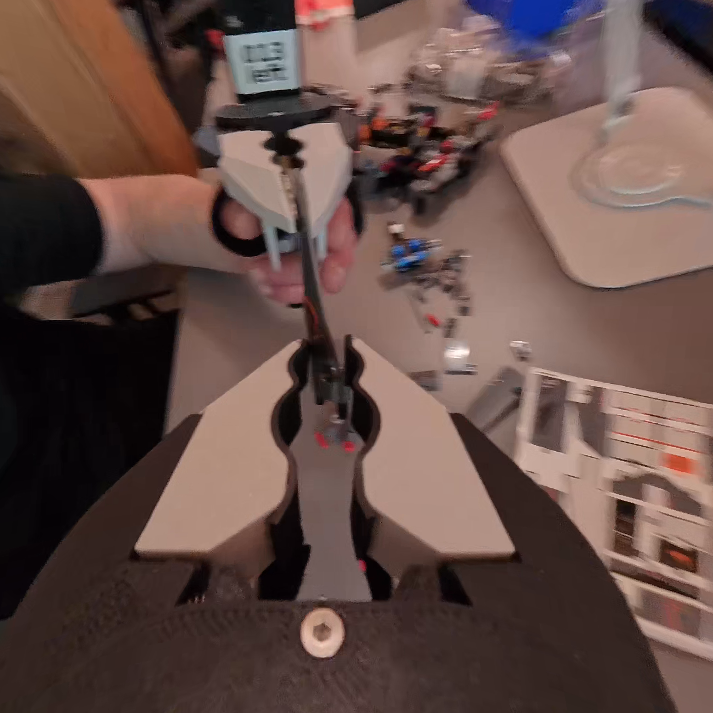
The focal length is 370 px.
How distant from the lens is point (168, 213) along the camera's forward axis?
37.8 centimetres

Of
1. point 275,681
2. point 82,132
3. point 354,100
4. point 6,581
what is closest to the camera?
point 275,681

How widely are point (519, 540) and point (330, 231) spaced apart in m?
0.172

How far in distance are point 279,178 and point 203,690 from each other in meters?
0.153

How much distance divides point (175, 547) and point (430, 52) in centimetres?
65.8

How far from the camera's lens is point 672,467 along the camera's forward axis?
0.802ft

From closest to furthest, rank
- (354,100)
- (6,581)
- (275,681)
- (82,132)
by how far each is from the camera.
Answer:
(275,681), (6,581), (354,100), (82,132)

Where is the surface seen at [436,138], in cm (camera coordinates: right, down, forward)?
(8.5, -23.7, 43.1)

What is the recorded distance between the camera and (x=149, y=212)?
0.389 metres

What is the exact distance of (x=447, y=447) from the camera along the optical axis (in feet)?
0.279

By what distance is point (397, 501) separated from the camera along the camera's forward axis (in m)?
0.071

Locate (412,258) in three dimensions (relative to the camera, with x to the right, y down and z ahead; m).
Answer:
(0.051, -0.090, 0.356)

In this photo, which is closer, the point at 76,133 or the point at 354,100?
the point at 354,100

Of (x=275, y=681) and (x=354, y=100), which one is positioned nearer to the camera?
(x=275, y=681)

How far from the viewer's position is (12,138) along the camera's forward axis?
1.950 meters

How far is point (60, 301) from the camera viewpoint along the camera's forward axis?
1520mm

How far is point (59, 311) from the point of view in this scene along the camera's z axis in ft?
4.749

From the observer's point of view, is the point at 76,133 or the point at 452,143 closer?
the point at 452,143

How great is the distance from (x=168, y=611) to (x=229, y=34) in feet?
0.887

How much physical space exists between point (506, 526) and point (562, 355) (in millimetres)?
267

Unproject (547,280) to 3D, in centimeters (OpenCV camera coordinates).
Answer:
(16.2, -6.4, 33.7)

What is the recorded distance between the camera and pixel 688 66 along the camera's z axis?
0.428m

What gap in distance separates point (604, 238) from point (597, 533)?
245 millimetres
